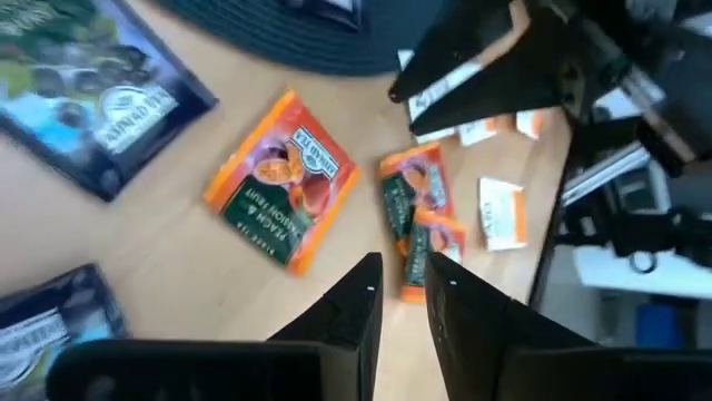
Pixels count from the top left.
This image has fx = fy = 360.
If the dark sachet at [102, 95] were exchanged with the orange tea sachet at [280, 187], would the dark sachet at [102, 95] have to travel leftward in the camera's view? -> No
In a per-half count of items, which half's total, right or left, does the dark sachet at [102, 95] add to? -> Left
